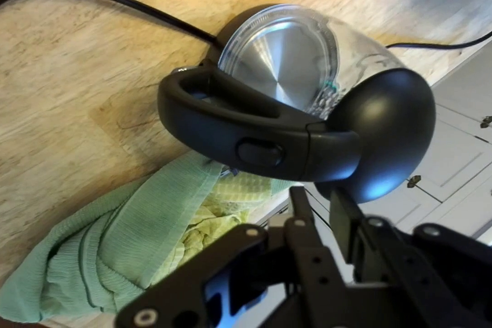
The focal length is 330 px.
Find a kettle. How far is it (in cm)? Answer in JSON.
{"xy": [276, 119], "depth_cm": 22.5}
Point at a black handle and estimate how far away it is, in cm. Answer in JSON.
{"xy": [248, 131], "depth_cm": 21.0}
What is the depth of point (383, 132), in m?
0.23
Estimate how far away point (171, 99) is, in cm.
23.3
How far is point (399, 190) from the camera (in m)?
1.52
